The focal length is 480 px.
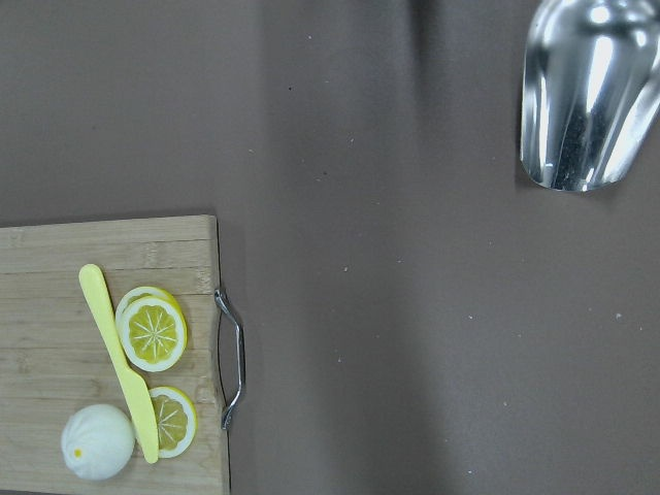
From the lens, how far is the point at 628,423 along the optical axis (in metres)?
0.344

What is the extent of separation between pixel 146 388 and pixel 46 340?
10.9 cm

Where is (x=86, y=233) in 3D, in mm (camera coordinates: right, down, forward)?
(-212, -11, 412)

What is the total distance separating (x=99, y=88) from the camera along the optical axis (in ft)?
1.399

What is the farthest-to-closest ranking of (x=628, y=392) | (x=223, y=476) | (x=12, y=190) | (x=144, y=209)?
(x=12, y=190) > (x=144, y=209) > (x=223, y=476) > (x=628, y=392)

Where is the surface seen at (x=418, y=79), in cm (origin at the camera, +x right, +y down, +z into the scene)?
(6.8, -12.9, 37.1)

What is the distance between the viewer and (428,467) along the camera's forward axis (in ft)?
1.223

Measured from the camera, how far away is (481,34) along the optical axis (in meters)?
0.362

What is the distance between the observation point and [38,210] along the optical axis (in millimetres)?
440

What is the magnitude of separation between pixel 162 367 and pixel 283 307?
106 mm

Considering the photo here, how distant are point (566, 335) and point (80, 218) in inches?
16.47

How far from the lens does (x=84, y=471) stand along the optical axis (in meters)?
0.378

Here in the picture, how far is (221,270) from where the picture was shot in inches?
15.93

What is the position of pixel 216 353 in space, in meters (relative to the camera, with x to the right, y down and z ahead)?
(-0.096, 0.090, 0.398)

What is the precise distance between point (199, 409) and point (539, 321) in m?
0.278

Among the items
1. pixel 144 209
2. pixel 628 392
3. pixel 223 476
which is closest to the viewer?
pixel 628 392

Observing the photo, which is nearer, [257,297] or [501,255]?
[501,255]

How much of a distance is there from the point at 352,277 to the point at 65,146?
0.946ft

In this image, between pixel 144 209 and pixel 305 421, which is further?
pixel 144 209

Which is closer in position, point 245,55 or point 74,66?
point 245,55

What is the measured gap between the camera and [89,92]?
16.88 inches

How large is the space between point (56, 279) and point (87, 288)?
0.128 feet

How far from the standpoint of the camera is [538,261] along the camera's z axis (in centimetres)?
35.5
